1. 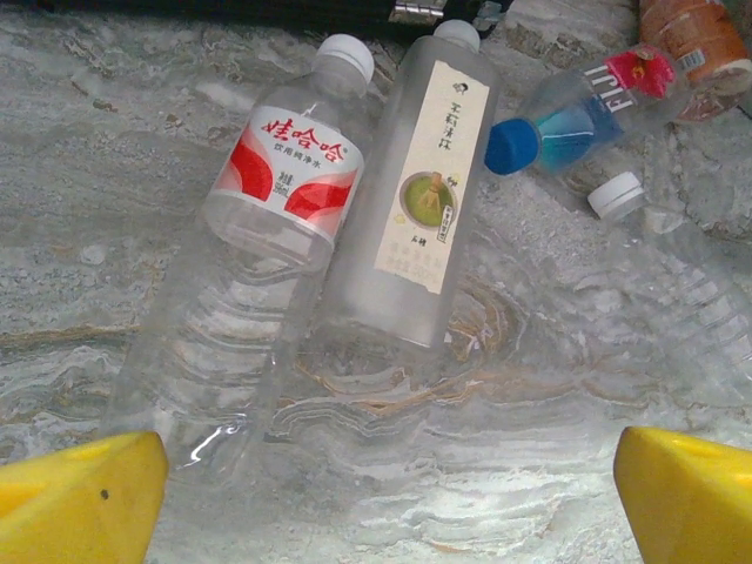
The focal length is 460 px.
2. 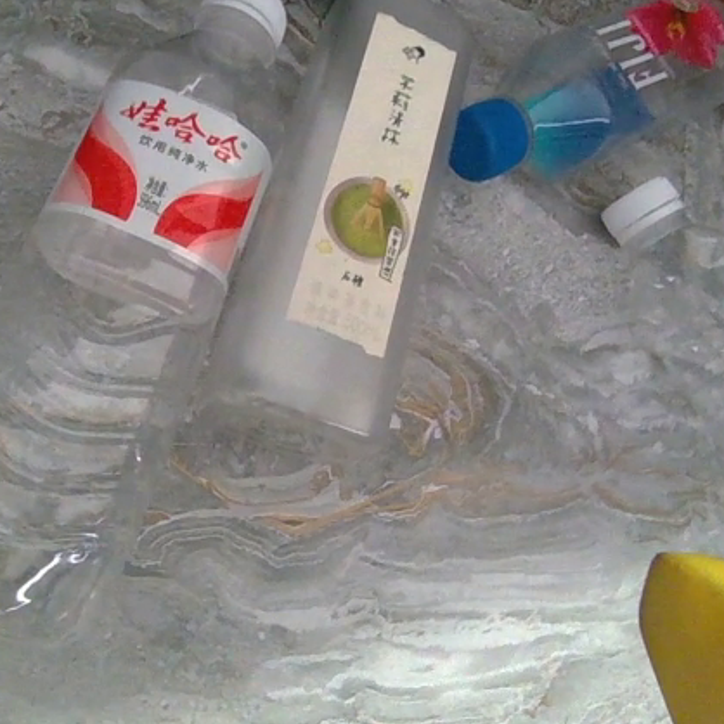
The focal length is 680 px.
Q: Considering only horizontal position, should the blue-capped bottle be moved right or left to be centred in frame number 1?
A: left
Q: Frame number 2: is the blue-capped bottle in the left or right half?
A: right
